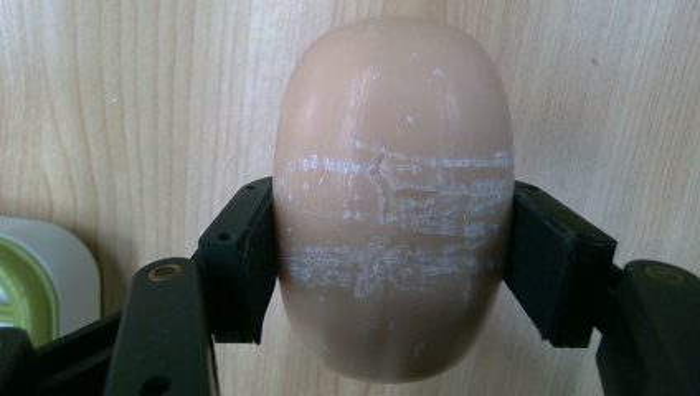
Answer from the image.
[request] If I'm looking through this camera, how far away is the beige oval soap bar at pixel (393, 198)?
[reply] 6.9 centimetres.
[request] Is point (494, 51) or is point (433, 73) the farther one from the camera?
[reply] Point (494, 51).
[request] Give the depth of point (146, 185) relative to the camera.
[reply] 13.7 centimetres.
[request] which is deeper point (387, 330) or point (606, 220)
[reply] Point (606, 220).
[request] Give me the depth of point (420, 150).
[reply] 6.8 centimetres.
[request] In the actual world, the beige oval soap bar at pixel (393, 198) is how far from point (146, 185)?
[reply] 11.0 centimetres.
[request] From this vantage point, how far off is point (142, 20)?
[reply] 12.6 centimetres.
